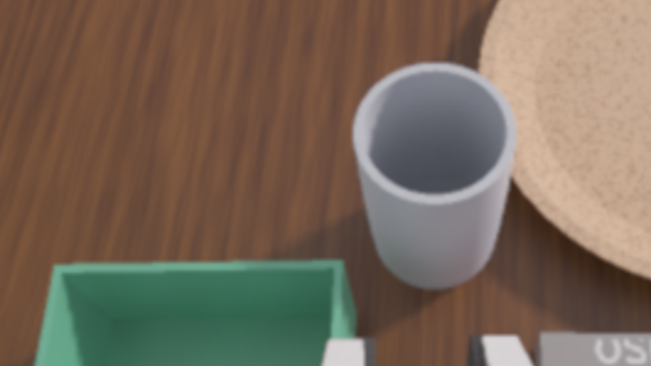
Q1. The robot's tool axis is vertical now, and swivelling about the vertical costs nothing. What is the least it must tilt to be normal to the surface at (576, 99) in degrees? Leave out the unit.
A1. 0

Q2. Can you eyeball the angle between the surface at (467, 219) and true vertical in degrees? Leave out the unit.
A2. 0

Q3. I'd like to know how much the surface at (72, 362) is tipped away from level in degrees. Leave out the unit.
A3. 90

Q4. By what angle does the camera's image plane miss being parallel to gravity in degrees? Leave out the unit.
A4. 62

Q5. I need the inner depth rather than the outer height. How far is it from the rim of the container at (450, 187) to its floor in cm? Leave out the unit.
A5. 5

